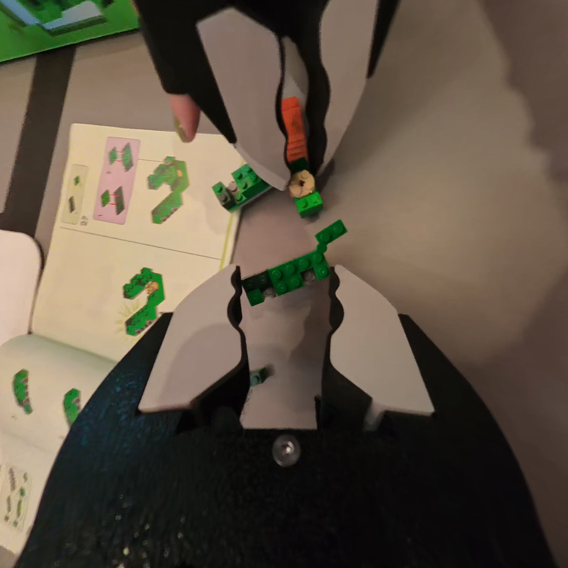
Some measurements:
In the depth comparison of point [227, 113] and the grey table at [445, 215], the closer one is point [227, 113].
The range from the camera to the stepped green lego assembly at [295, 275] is 13.0 cm.
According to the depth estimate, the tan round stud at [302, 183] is 15.6 cm from the camera.
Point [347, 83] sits 10.8 cm from the camera.
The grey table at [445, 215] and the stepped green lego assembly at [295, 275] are 11.1 cm apart.
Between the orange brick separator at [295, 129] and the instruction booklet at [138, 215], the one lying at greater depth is the instruction booklet.
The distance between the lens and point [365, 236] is 16.7 cm.
